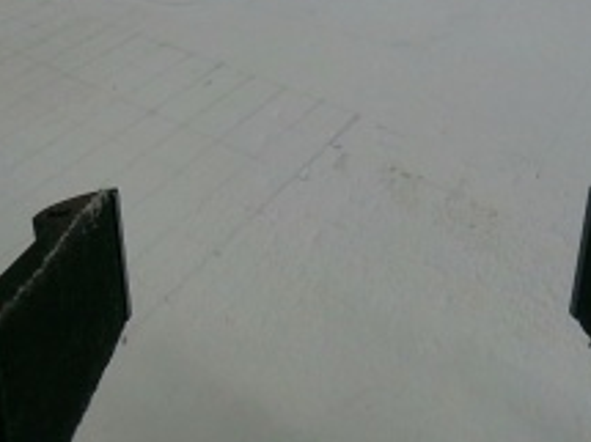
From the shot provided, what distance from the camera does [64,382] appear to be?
7.8 centimetres

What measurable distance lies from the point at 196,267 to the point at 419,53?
16.5 centimetres

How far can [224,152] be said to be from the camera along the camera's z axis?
0.240m

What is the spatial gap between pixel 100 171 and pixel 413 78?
14.6 centimetres

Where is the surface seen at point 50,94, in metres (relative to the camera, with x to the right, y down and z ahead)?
(-0.114, -0.059, 0.275)

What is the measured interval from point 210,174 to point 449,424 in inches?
4.95

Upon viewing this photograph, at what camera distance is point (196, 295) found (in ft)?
0.621

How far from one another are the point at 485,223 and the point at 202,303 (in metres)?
0.100

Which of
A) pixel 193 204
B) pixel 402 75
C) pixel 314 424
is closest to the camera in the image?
pixel 314 424

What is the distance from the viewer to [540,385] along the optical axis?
0.540ft

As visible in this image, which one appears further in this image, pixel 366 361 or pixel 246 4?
pixel 246 4

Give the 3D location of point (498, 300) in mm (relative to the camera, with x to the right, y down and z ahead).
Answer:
(62, 24, 185)

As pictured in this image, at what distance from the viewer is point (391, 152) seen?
23.7 centimetres

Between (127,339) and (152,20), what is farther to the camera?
(152,20)

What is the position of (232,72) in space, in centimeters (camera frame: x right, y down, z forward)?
(-3.0, -7.1, 28.3)

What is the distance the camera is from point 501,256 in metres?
0.198

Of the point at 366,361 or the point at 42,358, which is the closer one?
the point at 42,358

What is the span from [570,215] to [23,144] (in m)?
0.216

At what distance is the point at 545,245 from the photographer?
0.658 ft

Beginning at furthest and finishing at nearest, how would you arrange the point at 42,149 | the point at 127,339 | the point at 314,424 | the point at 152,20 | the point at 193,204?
the point at 152,20 > the point at 42,149 > the point at 193,204 > the point at 127,339 > the point at 314,424

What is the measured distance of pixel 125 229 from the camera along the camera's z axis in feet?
0.690

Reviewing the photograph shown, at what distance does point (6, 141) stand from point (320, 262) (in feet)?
0.483

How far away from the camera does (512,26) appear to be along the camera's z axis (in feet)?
1.019
